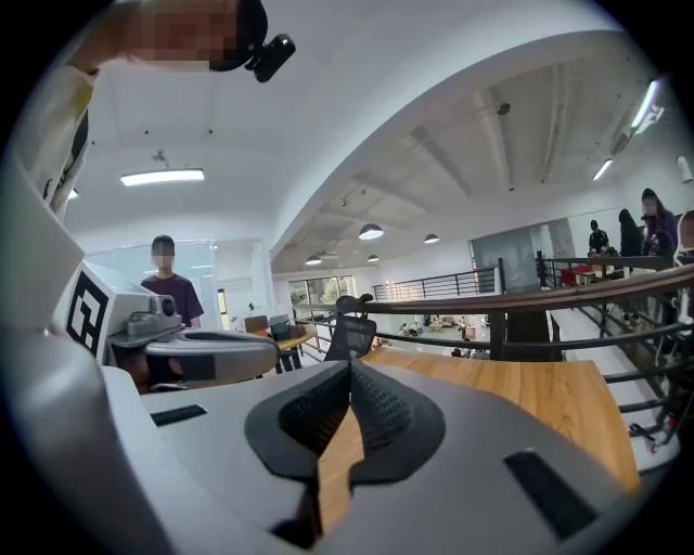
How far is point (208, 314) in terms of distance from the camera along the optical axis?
2.749 meters

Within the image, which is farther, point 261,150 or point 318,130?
point 261,150

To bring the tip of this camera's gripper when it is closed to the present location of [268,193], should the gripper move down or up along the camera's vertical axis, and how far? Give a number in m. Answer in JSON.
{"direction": "up", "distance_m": 2.169}

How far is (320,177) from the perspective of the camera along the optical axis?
1713mm

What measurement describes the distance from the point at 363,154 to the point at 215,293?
3.645m

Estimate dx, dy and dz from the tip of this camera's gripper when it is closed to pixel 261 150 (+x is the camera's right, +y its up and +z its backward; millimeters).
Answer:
(-1704, 2568, -2419)

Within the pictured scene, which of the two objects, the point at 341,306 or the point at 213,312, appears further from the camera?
the point at 213,312

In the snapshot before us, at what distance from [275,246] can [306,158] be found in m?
2.038

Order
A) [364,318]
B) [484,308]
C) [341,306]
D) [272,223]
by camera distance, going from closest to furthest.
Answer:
[484,308] → [364,318] → [341,306] → [272,223]

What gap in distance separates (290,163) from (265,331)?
2.826 m

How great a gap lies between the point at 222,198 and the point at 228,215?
0.439 meters

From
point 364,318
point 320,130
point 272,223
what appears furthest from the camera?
point 272,223

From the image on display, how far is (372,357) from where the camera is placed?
0.879 m

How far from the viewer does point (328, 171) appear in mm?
1589

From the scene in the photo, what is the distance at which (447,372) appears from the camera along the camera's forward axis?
0.570 metres

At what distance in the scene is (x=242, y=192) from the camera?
10.771ft

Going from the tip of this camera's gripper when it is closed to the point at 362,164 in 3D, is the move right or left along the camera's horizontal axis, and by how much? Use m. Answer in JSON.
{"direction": "right", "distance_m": 0.144}

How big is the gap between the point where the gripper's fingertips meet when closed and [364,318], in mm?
1073

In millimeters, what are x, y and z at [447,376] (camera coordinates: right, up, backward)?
(398, -401, -544)

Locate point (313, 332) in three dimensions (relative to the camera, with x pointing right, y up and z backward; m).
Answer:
(-0.400, -0.631, -1.810)

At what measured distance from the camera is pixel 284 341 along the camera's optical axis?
154.1cm

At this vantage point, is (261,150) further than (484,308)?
Yes

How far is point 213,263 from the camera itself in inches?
114.32

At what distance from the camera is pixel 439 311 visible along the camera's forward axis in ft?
2.845

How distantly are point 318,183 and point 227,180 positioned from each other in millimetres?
2893

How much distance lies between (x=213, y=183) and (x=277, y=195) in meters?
1.559

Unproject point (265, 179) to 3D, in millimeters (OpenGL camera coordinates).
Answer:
(-2008, 2361, -3346)
